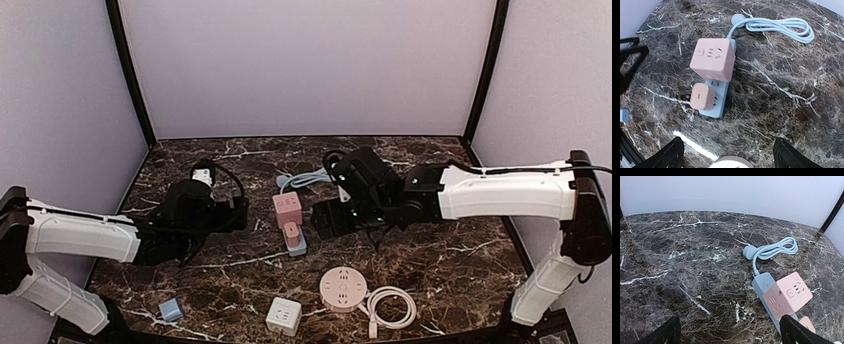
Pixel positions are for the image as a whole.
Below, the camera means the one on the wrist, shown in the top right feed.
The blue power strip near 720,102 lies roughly 13.2 cm from the fingertips.
